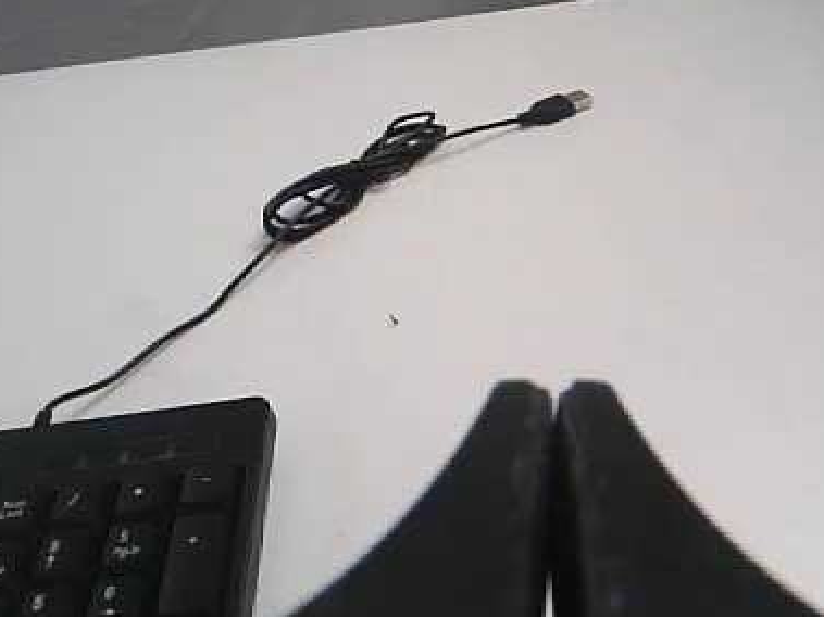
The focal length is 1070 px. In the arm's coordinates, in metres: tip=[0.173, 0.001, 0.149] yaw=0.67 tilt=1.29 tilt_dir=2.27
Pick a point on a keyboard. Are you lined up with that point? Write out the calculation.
Keyboard: at (40, 585)
Where the gripper would land if lowered vertically: below the picture
Offset right in the picture ≈ -0.140 m
Offset up in the picture ≈ 0.091 m
Picture right, in the arm's axes = (cos(yaw), sin(yaw)) = (cos(0.67), sin(0.67)) = (0.784, 0.621)
Picture up, in the arm's axes = (-sin(yaw), cos(yaw)) = (-0.621, 0.784)
Move = offset right × picture right + offset up × picture up = -0.140 × (0.784, 0.621) + 0.091 × (-0.621, 0.784) = (-0.166, -0.016) m
New position = tip + move = (0.173, 0.001) + (-0.166, -0.016) = (0.007, -0.015) m
Length of the move = √((-0.166)² + (-0.016)²) = 0.167 m
Lined up (within 0.02 m)? 0.167 ≥ 0.02, so no
